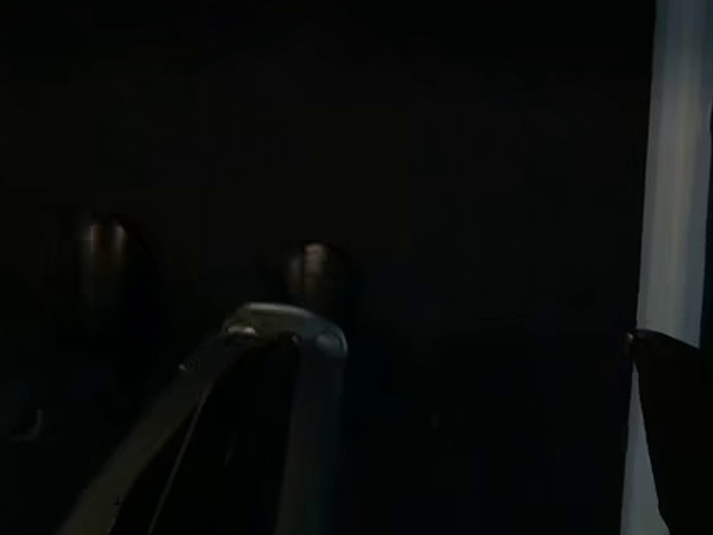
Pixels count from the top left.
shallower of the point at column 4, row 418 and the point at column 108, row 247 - the point at column 4, row 418
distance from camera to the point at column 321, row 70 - 58.2 cm
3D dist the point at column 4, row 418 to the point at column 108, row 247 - 23.4 cm
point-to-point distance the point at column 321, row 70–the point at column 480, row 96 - 14.3 cm
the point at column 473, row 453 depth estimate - 62.7 cm
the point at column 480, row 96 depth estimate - 57.5 cm
